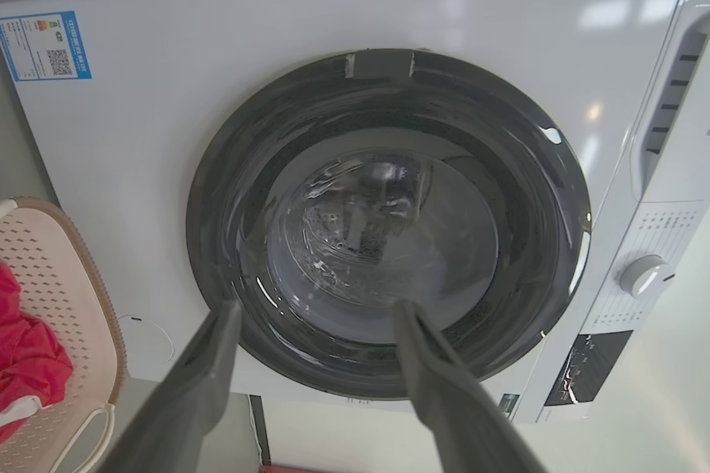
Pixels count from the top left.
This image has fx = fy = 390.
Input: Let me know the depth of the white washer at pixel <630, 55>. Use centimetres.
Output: About 35.4 centimetres
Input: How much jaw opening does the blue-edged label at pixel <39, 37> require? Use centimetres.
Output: About 6.8 centimetres
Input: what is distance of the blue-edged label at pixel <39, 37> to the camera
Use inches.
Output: About 16.4 inches
